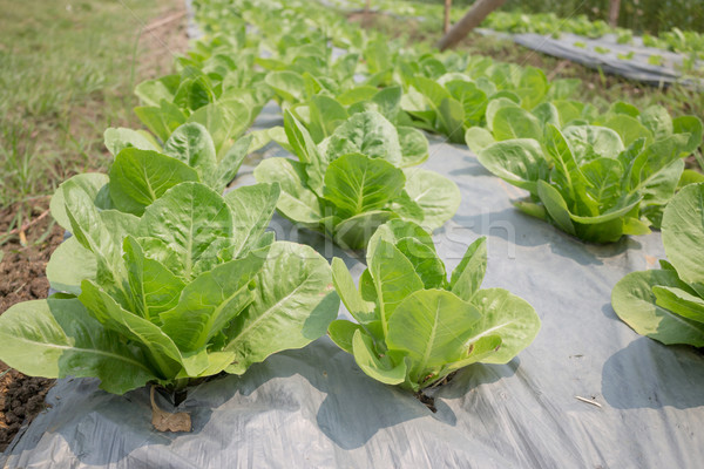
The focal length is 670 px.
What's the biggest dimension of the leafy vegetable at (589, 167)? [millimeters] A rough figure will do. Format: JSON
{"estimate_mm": 290}
